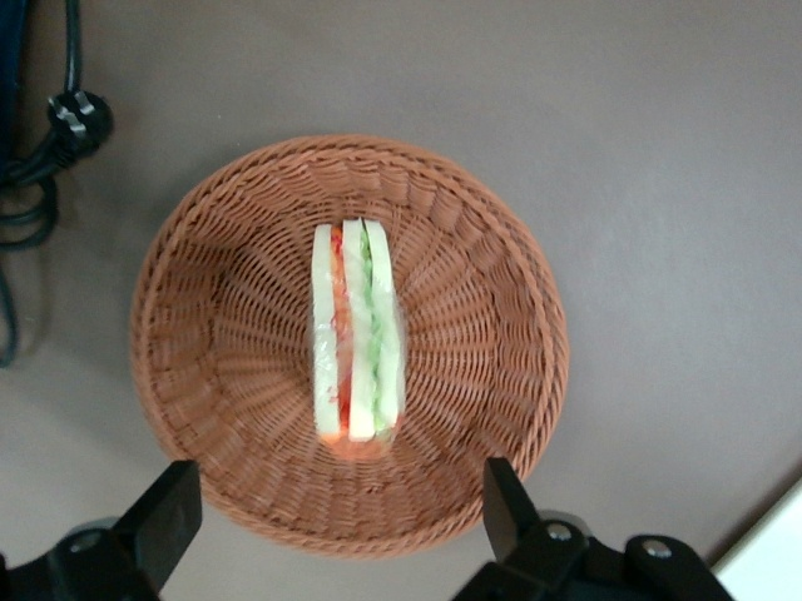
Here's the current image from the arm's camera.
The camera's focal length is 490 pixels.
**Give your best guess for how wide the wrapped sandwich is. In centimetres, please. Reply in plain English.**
The wrapped sandwich is roughly 5 centimeters across.

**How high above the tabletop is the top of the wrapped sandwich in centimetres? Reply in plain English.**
Measured up from the tabletop, the highest point of the wrapped sandwich is at 13 centimeters.

